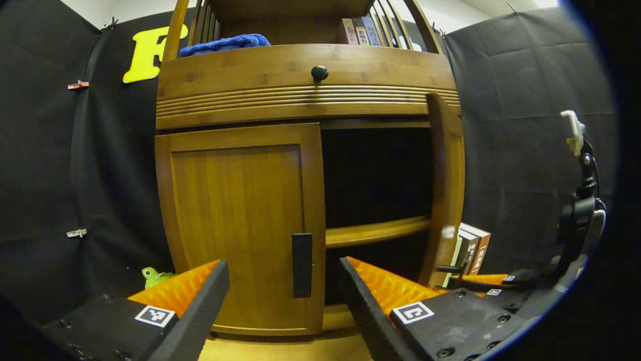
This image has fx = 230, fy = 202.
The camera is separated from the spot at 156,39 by 56 cm.
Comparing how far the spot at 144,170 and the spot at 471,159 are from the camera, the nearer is the spot at 144,170.
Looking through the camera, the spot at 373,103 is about 33 cm away.
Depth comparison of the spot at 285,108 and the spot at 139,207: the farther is the spot at 139,207.
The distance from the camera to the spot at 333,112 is 33 cm.
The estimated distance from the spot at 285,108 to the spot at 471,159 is 112 cm.
